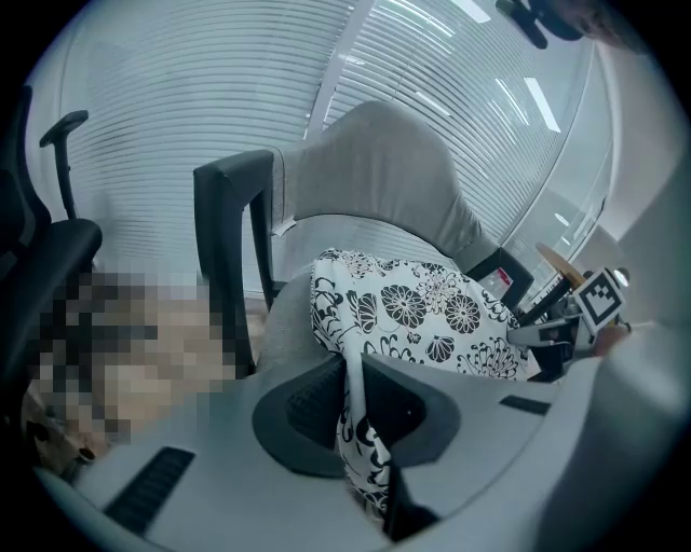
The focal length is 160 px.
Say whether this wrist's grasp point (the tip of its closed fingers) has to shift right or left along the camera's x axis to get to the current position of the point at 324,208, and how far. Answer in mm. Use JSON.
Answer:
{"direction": "left", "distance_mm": 51}

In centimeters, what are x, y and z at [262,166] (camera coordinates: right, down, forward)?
(-7.3, -9.6, 11.7)

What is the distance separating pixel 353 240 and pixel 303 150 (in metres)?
0.415

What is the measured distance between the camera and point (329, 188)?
0.898ft

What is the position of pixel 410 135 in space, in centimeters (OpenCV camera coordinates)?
(13.7, -30.3, 27.3)

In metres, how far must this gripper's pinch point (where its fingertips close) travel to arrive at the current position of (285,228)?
0.199

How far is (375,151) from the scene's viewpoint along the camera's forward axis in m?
0.277

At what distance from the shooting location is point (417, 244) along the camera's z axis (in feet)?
2.143

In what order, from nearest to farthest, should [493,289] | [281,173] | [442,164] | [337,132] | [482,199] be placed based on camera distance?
[281,173]
[337,132]
[442,164]
[482,199]
[493,289]

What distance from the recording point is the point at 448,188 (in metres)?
0.333

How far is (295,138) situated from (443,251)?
491mm

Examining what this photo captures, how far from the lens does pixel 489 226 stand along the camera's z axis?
644 mm

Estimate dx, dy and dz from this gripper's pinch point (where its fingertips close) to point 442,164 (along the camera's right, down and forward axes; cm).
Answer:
(21.9, -32.0, 20.2)

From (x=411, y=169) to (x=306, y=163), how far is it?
252mm

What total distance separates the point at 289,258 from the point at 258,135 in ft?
1.320

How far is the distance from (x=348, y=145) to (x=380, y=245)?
0.417 metres

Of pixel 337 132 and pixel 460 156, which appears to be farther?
pixel 460 156

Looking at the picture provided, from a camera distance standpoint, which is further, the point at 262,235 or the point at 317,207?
the point at 317,207

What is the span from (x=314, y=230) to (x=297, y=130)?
0.301 metres

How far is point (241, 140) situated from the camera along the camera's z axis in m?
0.308

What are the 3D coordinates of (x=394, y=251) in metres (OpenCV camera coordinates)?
(0.199, -0.100, 0.659)

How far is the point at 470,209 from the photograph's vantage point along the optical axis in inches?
13.00

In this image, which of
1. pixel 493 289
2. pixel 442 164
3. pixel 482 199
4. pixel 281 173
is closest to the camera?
pixel 281 173

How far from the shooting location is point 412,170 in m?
0.320

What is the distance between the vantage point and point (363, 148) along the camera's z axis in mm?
264

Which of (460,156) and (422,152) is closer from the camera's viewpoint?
(422,152)
